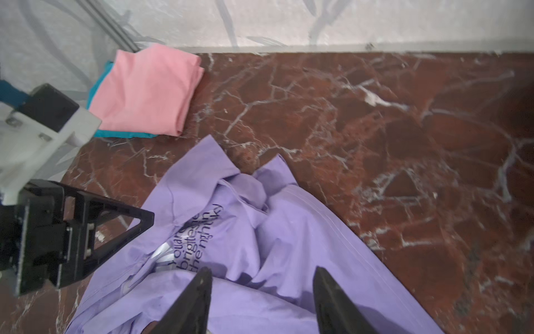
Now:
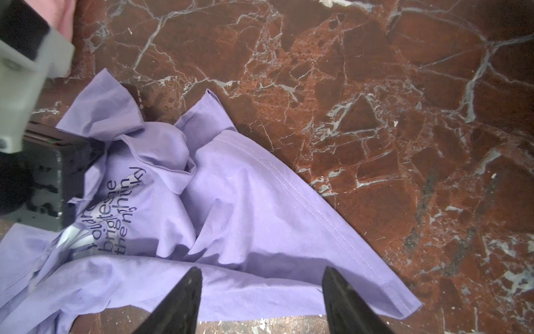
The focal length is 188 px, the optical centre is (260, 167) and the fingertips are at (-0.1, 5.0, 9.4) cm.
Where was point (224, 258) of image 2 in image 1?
[283, 290]
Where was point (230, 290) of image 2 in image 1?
[289, 318]
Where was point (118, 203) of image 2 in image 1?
[202, 230]
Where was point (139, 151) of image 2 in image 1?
[239, 192]
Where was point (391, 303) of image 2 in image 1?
out of view
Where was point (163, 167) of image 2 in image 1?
[252, 206]
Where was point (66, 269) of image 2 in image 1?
[156, 276]
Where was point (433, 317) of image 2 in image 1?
out of view
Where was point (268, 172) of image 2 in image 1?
[324, 222]
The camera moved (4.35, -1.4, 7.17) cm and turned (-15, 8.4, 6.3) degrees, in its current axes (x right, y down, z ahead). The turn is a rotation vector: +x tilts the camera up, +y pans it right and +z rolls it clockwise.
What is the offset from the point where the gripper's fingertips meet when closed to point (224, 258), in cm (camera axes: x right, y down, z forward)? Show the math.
Match in image 1: (283, 290)
Lens distortion: small
Without the rotation = (283, 290) rotated by (15, -8.4, -6.3) degrees = (263, 227)
Shift in x = 263 - 224 = 39 px
Pixels from centre = 263 - 260 = 3 px
Depth = (focal length * move right - pixels from centre * move ahead) / shift = (188 * 4.35 - 3 * 7.17) / 39 = (817.8 - 21.51) / 39 = 796.29 / 39 = 20.4 cm
Right of the camera ~ -3.8 cm
Down from the camera ~ 9.2 cm
From the fingertips = (right, down, depth) - fingertips = (-3.8, 9.2, 20.4) - (-0.1, 5.0, 9.4) = (-3.7, 4.2, 11.0) cm
If I closed now, would that point be between the fingertips? no
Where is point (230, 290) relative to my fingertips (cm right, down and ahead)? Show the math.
Match in image 1: (289, 318)
Lens distortion: small
Without the rotation = (289, 318) rotated by (15, -8.4, -6.3) degrees = (270, 246)
Shift in y = 246 - 290 = -44 px
Pixels from centre = 246 - 167 = 79 px
Depth = (focal length * move down - pixels from centre * move ahead) / shift = (188 * (-1.4) - 79 * 7.17) / (-44) = (-263.2 - 566.43) / (-44) = -829.63 / (-44) = 18.9 cm
Right of the camera ~ -3.0 cm
Down from the camera ~ 11.5 cm
From the fingertips = (right, down, depth) - fingertips = (-3.0, 11.5, 18.9) - (-0.1, 5.0, 9.4) = (-2.9, 6.5, 9.5) cm
If I closed now, would that point be between the fingertips? no
